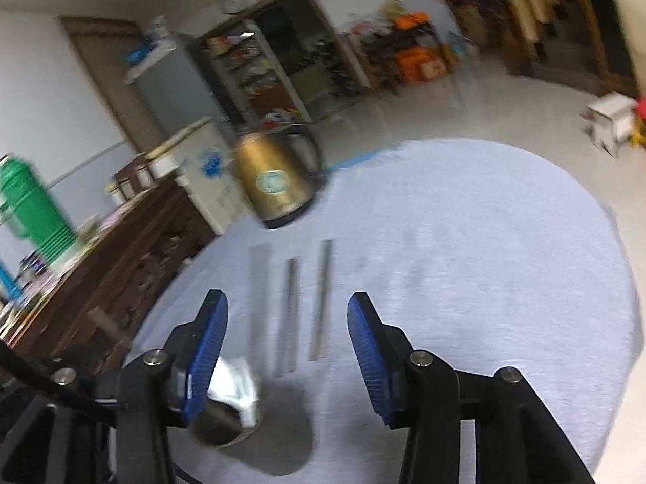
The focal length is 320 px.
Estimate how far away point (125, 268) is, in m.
0.670
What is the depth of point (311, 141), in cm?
71.3
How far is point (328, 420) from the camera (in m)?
0.262
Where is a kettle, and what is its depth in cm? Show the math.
Pixel: (280, 188)
Endpoints: (266, 132), (301, 214)
Apparent size = sqrt((301 - 266)^2 + (214 - 132)^2) = 89 px
True size ≈ 19.5 cm
Depth = focal length * true size / apparent size = 320 * 19.5 / 89 = 70.1 cm
